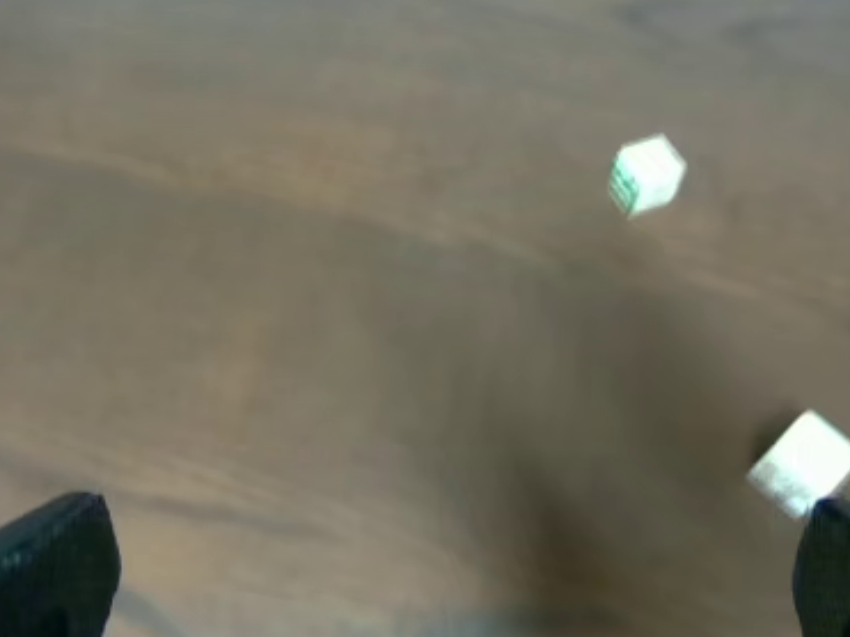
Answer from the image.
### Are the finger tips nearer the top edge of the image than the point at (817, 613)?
Yes.

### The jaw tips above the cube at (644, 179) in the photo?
No.

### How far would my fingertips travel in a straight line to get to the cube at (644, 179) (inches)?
14.7 inches.

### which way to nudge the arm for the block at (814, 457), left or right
Right.

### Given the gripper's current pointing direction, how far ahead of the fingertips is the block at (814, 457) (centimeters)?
19.5 centimeters.

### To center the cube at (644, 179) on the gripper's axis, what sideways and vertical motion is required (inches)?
Right 4.5 inches, then down 2.8 inches.

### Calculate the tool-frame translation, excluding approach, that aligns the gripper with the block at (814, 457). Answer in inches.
Right 6.5 inches, then down 6.0 inches.

